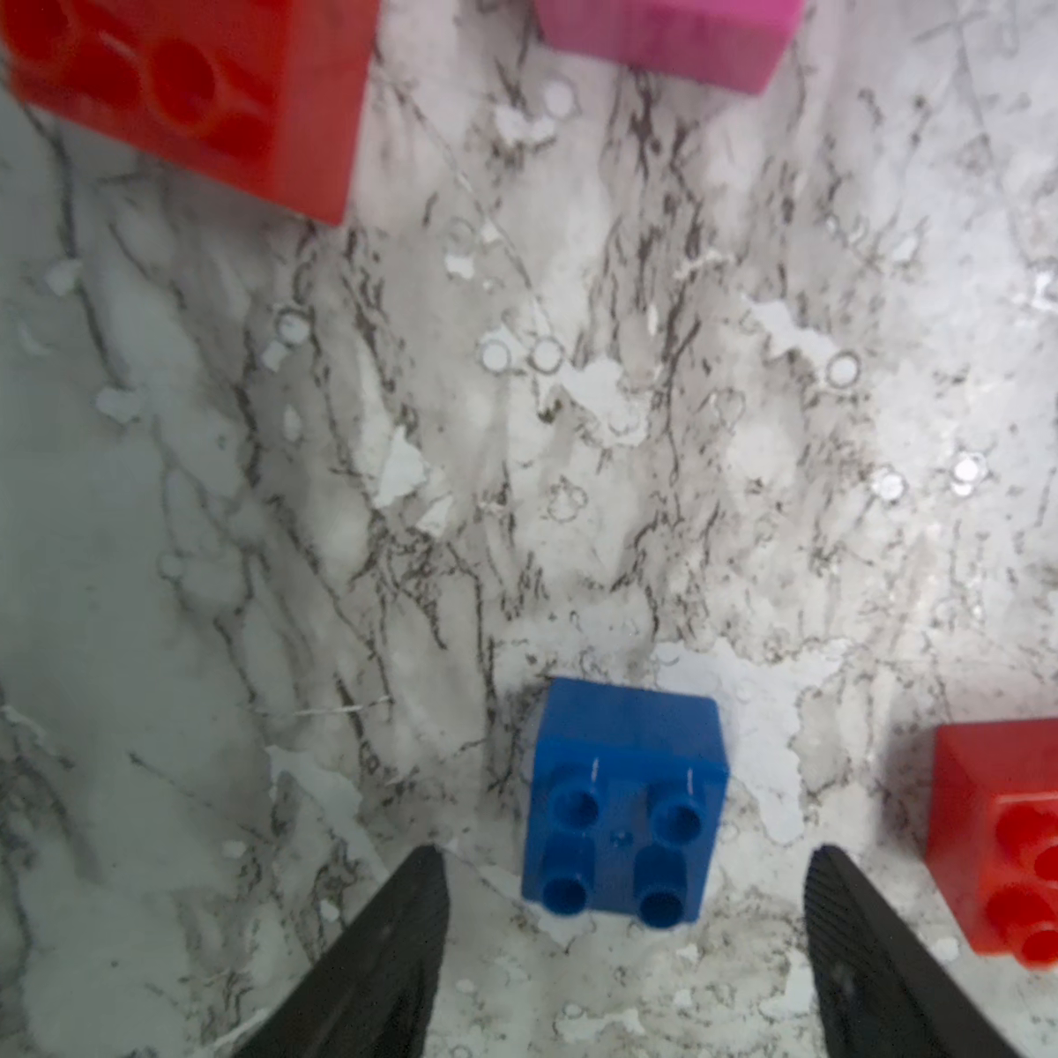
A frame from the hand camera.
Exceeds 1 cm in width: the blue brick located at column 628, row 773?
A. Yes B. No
A. Yes
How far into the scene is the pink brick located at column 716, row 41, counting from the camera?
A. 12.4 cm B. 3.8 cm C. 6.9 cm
C. 6.9 cm
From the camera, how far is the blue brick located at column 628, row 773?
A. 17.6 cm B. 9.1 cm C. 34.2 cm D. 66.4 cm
B. 9.1 cm
